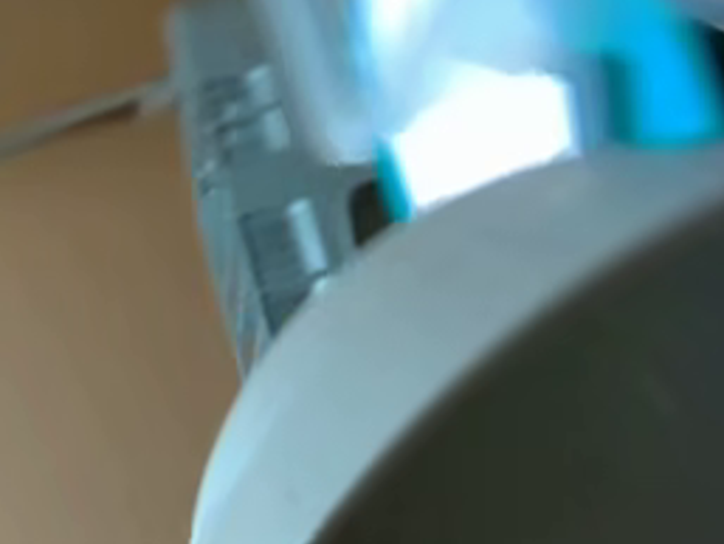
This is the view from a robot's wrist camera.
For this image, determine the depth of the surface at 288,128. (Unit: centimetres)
approximately 60.4 centimetres
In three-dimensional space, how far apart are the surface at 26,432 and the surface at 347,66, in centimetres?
approximately 99.1 centimetres
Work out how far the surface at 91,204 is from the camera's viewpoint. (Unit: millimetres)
approximately 1134 millimetres
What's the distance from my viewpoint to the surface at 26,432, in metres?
approximately 1.082 metres
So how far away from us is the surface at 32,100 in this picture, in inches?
approximately 38.2 inches
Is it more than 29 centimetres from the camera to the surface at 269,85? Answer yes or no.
yes
